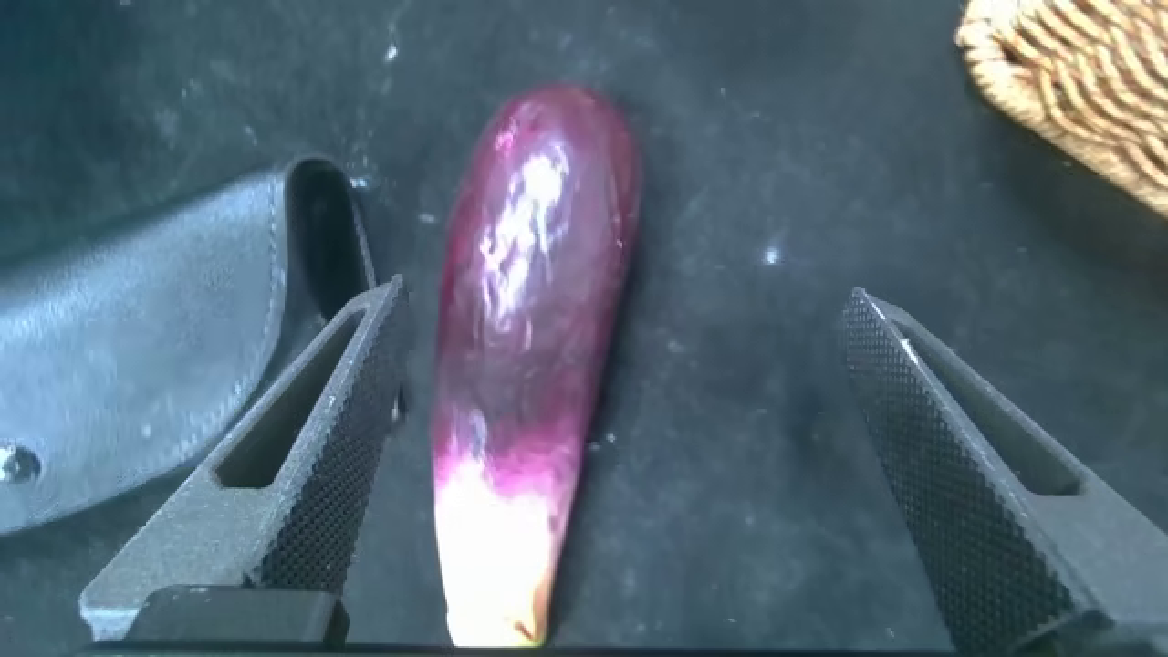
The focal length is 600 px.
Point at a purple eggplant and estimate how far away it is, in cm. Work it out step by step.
Position in the image: (528, 347)
Edge pixels: (436, 350), (599, 383)
Size in the image = sqrt((599 - 436)**2 + (383 - 350)**2) = 166 px
True size ~ 4.0 cm
Distance from the camera = focal length * true size / size in the image = 600 * 4.0 / 166 = 14.5 cm
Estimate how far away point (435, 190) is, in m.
0.167
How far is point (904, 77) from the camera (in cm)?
16.7
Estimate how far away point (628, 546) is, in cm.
17.4
